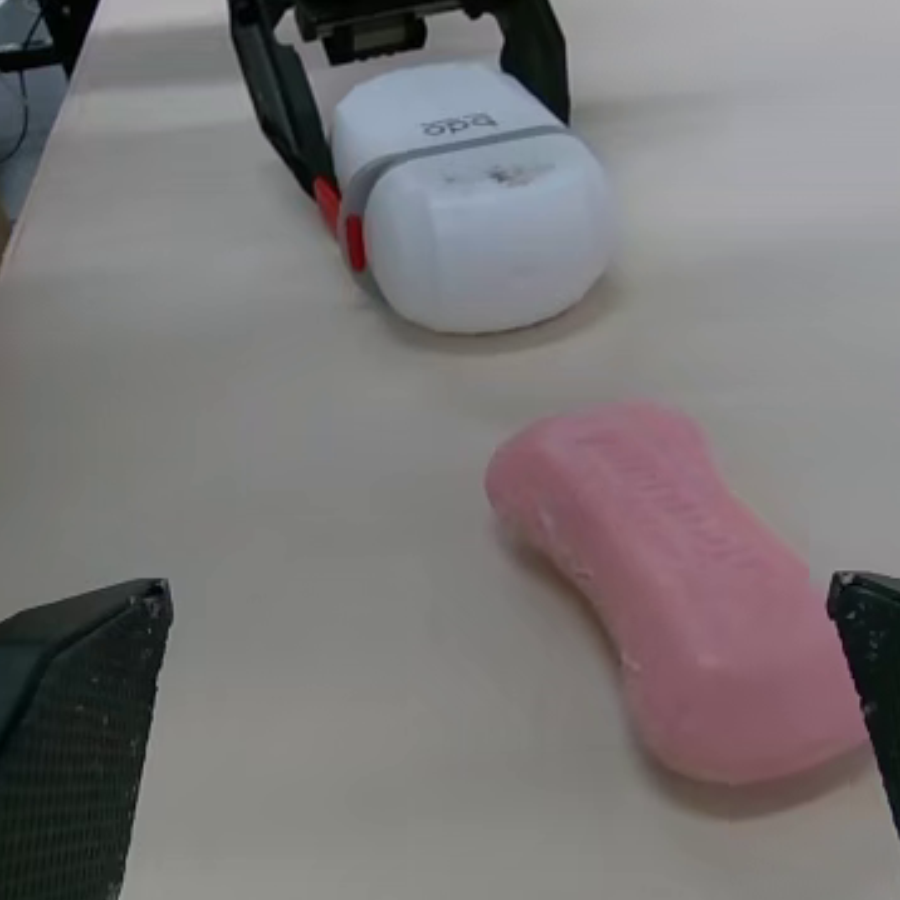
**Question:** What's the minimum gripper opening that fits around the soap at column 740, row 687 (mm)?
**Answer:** The soap at column 740, row 687: about 36 mm.

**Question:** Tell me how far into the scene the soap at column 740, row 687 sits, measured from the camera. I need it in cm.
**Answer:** Close to 15.4 cm.

